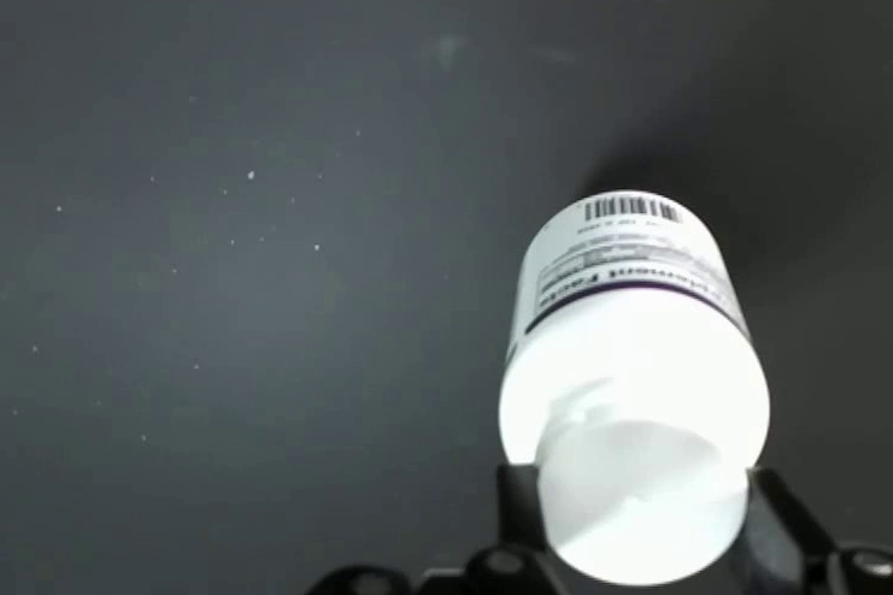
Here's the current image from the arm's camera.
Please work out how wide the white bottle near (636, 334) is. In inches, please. Approx. 2.0 in.
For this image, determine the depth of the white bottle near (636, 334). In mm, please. Approx. 164 mm.
